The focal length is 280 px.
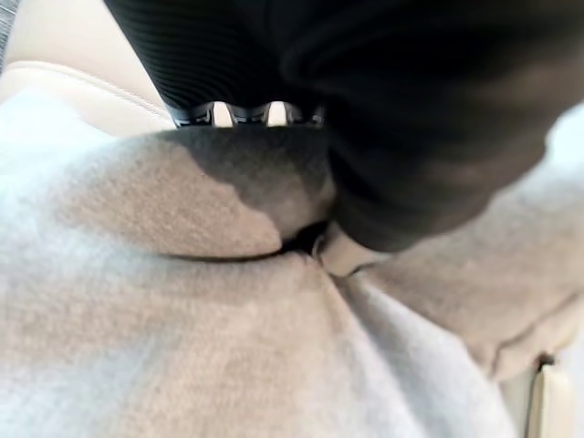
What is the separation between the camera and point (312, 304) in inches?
3.76

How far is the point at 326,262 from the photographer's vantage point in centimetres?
9.9

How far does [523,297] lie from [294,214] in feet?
0.251

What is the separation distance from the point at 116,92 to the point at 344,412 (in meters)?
0.374

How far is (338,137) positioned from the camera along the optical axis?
0.065m

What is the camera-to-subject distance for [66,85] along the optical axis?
0.289 m

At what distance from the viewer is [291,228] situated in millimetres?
94

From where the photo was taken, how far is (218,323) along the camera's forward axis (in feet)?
0.274

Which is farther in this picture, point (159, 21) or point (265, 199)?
point (265, 199)

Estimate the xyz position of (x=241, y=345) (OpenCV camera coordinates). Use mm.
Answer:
(-16, 32, 84)

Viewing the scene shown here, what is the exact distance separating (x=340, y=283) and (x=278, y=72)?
7.0cm

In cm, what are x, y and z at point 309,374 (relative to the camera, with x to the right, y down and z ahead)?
(0.4, 4.1, 8.5)

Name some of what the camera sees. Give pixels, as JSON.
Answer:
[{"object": "grey cushion", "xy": [182, 347]}]

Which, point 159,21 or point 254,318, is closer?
point 159,21

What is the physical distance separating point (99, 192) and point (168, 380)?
60 millimetres

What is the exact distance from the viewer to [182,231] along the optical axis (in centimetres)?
8.7

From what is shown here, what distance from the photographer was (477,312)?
0.104 m

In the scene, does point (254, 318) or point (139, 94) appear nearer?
point (254, 318)
